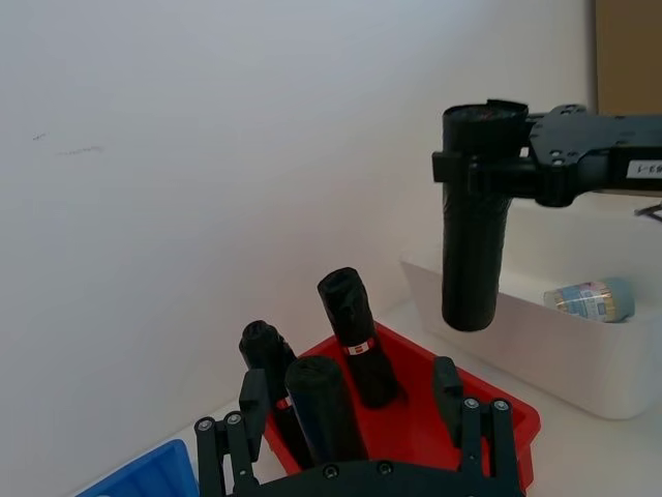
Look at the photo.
**how far away is the surface at x=610, y=286 from the camera in this shot
Reply in plain English.**
Looks like 0.455 meters.

**Say the depth of the black roll near x=323, y=415. Reply in plain English.**
It's about 0.276 meters away.

**What's the camera depth reading for the surface at x=74, y=261? Reply in plain English.**
About 0.427 meters.

**Quick one: depth of the surface at x=567, y=84? Reply in plain English.**
It's roughly 0.750 meters from the lens.

**Estimate the distance from the camera to the surface at x=266, y=288. Reply in plain English.**
0.538 meters.

